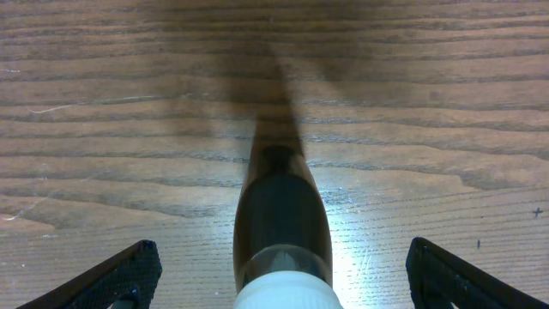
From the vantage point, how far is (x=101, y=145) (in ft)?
0.503

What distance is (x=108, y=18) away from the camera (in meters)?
0.137

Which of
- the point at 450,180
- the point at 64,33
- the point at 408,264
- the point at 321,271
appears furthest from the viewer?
the point at 450,180

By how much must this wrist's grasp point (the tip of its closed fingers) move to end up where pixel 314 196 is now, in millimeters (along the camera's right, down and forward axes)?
(15, -19, 5)

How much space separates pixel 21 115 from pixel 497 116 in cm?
25.9

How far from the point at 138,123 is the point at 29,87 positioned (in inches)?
2.30

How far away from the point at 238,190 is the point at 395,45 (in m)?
0.115

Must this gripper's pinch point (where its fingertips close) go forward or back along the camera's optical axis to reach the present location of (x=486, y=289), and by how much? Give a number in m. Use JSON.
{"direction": "back", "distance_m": 0.035}

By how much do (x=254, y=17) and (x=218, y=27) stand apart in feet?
0.061

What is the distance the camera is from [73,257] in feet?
0.561

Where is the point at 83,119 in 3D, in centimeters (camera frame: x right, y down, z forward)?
(-10.4, -1.9, 15.0)

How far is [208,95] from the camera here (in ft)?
0.483

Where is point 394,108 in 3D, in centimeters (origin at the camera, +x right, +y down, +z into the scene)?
(6.4, -2.5, 15.0)

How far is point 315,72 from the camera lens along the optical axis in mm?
145

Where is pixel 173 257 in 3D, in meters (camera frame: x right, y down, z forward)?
(-0.063, 0.064, 0.172)

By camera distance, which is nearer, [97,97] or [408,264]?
[408,264]

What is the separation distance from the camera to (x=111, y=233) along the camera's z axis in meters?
0.167

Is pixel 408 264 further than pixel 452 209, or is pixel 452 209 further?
pixel 452 209

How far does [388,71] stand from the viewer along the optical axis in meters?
0.145

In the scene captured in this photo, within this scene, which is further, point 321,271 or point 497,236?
point 497,236

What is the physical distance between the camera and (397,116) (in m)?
0.151

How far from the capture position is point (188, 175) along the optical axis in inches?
6.23

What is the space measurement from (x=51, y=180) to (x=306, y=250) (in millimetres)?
161

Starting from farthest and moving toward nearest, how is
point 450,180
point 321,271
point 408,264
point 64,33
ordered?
point 450,180, point 64,33, point 408,264, point 321,271

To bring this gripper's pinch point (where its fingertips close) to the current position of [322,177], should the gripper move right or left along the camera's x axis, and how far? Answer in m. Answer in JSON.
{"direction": "right", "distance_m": 0.028}

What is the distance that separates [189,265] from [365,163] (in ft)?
0.408

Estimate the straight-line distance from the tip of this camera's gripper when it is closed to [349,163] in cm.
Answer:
8.1
